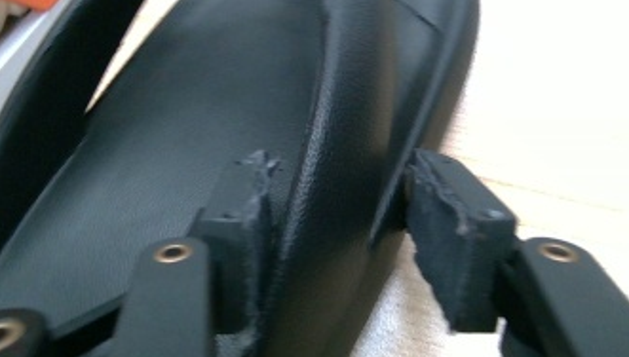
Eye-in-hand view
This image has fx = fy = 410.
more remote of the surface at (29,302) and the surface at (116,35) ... the surface at (116,35)
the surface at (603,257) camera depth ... 11.3 cm
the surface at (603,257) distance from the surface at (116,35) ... 17.3 cm
